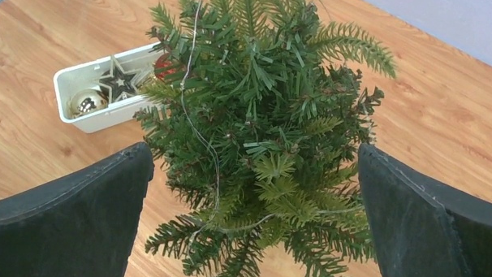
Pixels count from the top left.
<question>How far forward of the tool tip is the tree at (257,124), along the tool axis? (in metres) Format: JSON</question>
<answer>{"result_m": 0.034}</answer>
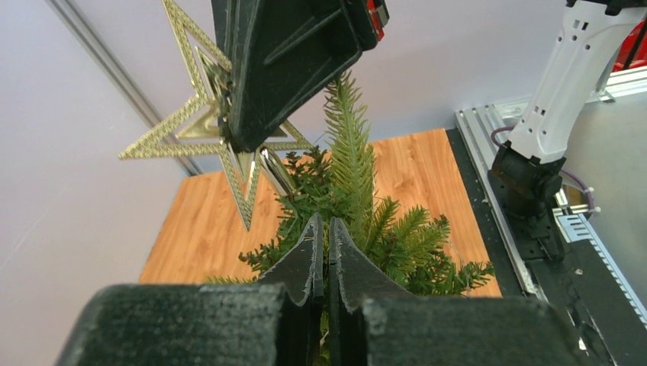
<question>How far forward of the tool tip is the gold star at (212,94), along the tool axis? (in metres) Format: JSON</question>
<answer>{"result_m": 0.028}</answer>
